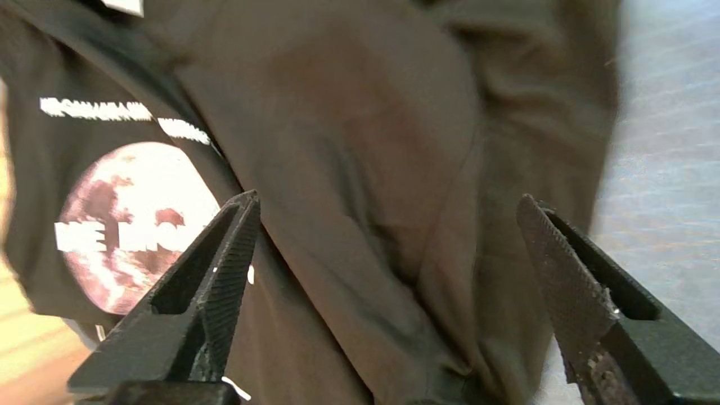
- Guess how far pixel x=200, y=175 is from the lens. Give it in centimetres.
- 19.6 cm
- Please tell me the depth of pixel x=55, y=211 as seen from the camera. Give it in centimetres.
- 23.4 cm
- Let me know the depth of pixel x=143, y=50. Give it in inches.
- 7.8 in
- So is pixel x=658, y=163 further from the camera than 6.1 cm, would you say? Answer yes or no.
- yes
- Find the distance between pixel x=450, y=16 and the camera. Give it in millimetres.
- 150 mm
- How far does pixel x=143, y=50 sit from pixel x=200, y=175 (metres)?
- 0.077 m
